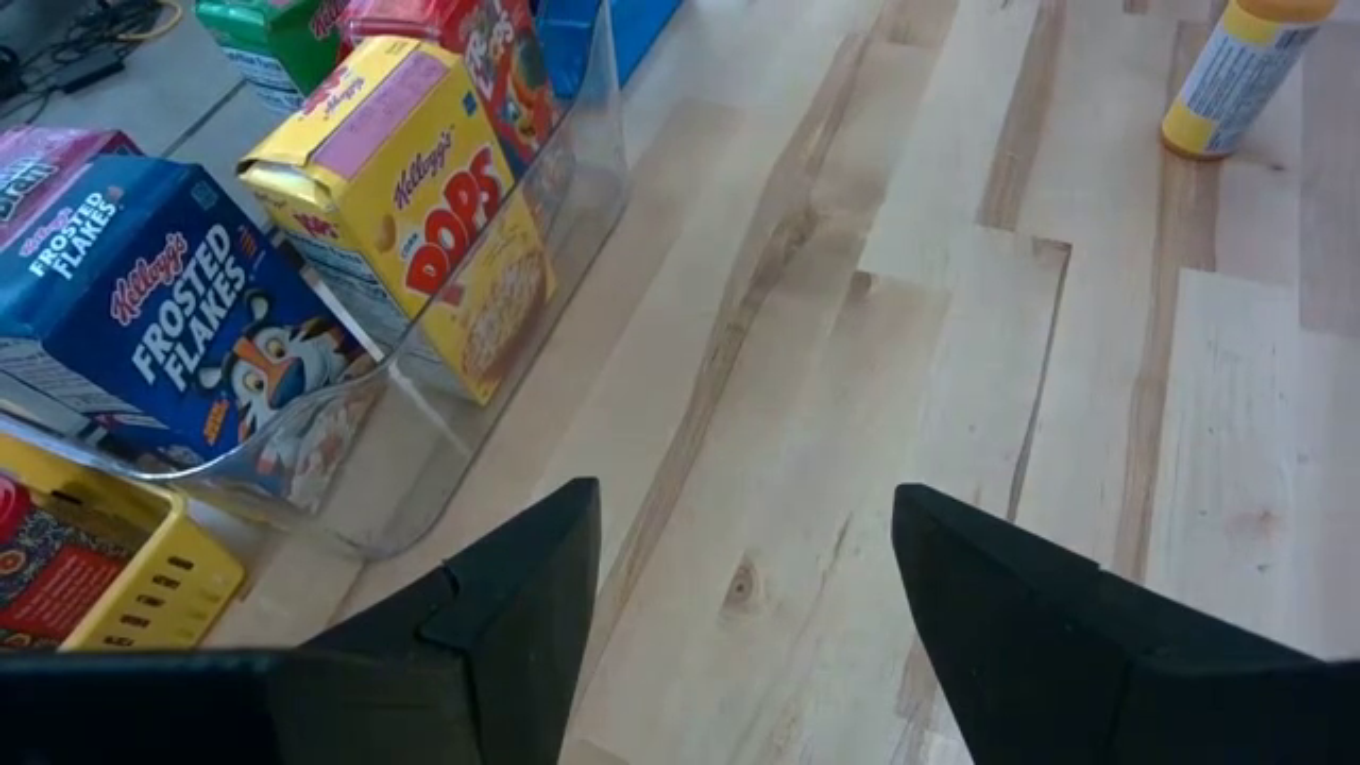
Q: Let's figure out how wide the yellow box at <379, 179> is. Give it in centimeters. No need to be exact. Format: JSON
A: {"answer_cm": 8}
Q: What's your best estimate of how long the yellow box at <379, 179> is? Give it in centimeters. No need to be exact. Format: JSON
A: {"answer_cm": 12}
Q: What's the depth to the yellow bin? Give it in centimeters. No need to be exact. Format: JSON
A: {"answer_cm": 24}
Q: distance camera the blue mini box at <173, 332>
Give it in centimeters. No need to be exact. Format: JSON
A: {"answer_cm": 21}
